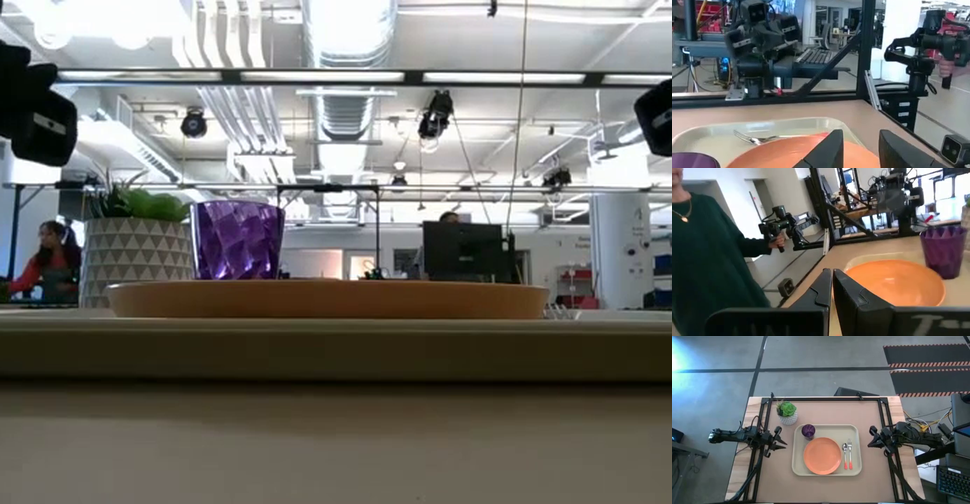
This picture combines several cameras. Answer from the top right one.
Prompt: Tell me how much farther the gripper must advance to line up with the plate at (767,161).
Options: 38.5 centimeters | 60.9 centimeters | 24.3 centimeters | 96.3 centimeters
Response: 24.3 centimeters

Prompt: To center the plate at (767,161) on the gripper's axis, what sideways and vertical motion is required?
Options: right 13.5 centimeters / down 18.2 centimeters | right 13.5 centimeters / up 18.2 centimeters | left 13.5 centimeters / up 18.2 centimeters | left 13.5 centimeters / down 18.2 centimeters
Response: left 13.5 centimeters / down 18.2 centimeters

